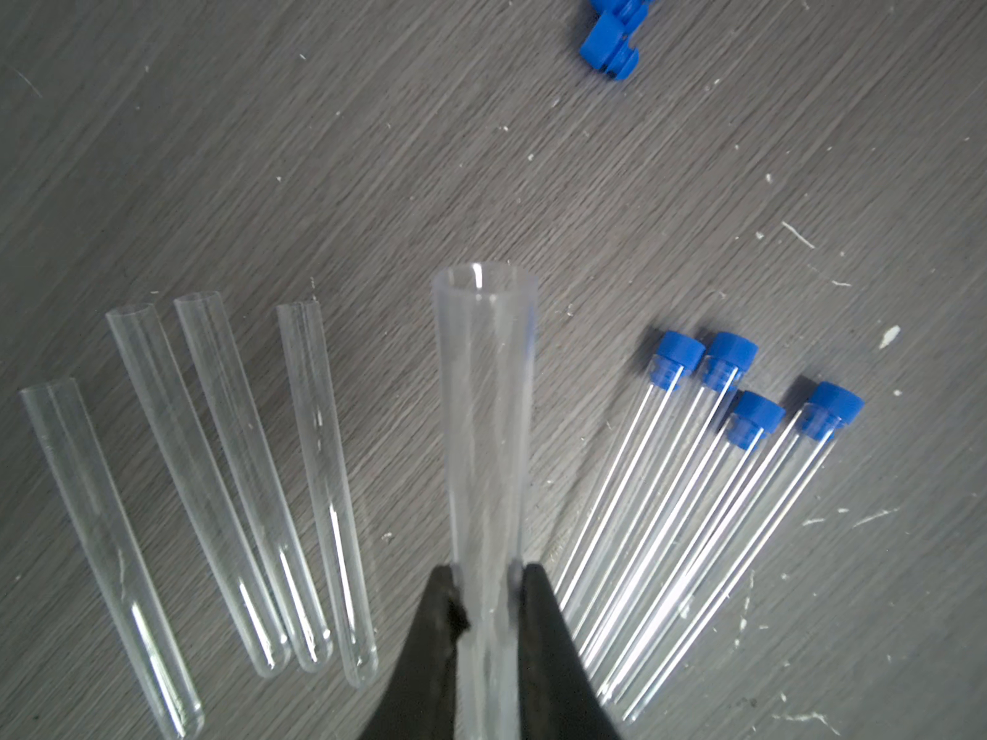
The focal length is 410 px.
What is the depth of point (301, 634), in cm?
17.9
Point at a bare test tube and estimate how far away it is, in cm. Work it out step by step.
Position in the image: (302, 330)
Edges: (297, 303), (361, 687)
Size in pixels = √((361 − 297)² + (687 − 303)²) = 389 px
True size ≈ 15.8 cm
Distance from the camera = focal length × true size / size in pixels = 410 × 15.8 / 389 = 16.7 cm
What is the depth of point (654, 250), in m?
0.169
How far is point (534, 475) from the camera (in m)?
0.176
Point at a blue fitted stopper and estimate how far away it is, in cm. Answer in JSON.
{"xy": [759, 414], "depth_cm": 16.2}
